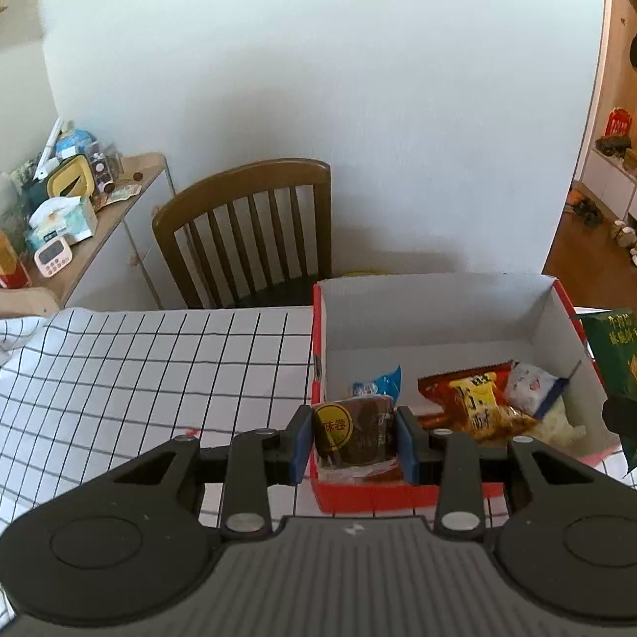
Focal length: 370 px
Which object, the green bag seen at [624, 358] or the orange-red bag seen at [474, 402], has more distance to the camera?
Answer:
the orange-red bag
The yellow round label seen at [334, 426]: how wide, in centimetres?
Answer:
1.1 cm
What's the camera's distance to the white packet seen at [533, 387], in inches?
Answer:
14.2 in
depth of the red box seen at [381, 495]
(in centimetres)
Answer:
26.1 cm
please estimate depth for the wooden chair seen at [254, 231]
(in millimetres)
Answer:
918 mm
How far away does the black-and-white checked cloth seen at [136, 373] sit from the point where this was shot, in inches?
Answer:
17.1 in
